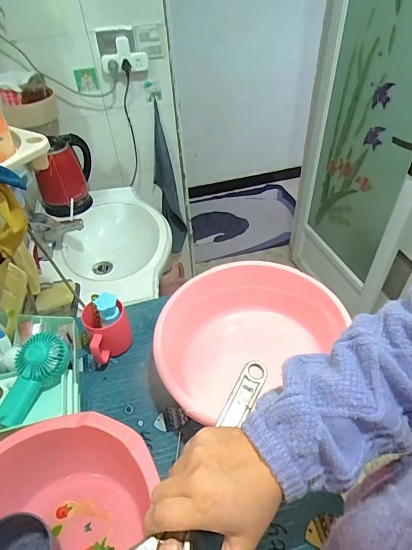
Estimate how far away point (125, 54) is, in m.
1.115
